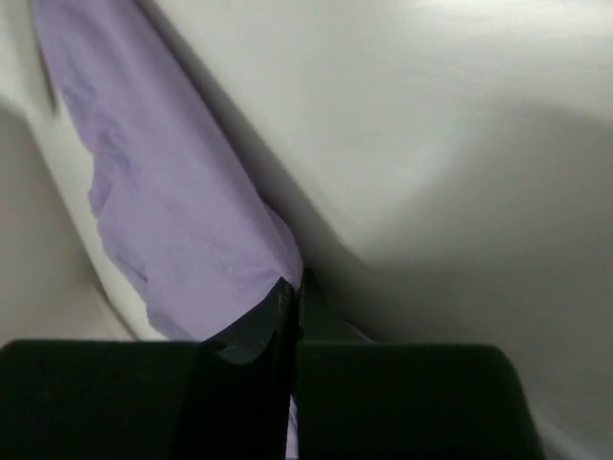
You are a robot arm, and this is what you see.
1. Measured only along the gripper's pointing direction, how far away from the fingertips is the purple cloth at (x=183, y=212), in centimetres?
Approx. 3.8 cm.
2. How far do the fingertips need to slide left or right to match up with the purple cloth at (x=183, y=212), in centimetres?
5.7 cm left.
